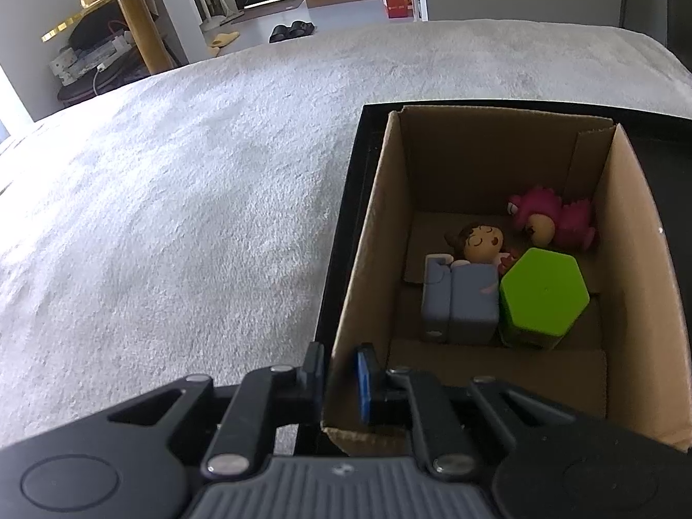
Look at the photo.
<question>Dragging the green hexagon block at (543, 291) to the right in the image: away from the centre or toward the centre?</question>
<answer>away from the centre</answer>
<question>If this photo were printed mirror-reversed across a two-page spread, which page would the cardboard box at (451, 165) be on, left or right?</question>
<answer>left</answer>
